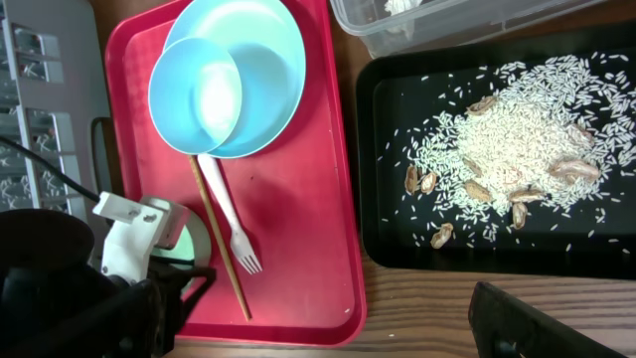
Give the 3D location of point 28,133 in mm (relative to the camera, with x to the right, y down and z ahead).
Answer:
(-315, -49, 351)

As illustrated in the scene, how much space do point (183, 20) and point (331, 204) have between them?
26.5cm

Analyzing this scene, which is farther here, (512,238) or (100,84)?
(100,84)

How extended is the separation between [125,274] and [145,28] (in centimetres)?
30.7

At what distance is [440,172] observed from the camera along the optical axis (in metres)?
0.303

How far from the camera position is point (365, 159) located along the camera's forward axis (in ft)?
0.993

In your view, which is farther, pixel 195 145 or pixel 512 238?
pixel 195 145

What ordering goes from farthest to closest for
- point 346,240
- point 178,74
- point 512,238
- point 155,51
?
point 155,51, point 178,74, point 346,240, point 512,238

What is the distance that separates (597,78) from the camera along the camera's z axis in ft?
0.850

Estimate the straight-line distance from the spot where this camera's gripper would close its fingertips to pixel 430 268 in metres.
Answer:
0.222

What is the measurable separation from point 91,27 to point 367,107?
0.394m

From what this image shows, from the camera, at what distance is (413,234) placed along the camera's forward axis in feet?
1.038

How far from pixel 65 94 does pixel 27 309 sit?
31.1 centimetres

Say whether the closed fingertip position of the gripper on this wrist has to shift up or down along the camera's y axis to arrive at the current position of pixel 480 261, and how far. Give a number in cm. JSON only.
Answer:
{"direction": "down", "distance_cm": 3.9}

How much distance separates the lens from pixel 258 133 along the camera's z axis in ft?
1.180

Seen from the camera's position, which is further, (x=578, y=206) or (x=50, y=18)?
(x=50, y=18)

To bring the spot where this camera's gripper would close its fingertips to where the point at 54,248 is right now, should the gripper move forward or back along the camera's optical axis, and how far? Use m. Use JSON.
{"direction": "forward", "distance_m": 0.094}

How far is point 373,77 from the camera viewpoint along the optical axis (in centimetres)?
30.2

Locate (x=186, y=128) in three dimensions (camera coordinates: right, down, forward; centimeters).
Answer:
(-14.9, -5.7, 37.4)

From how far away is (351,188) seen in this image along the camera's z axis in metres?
0.322

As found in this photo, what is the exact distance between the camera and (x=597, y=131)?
26.1 cm

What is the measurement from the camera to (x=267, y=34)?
342 mm

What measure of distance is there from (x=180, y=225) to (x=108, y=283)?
7.9 centimetres

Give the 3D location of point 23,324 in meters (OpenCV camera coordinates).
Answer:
(-0.163, 0.082, 0.179)

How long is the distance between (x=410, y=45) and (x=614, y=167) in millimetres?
196

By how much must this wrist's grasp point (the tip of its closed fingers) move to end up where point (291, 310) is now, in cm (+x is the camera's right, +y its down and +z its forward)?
(-2.6, 11.6, 27.2)

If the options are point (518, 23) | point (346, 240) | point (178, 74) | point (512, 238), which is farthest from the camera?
point (178, 74)
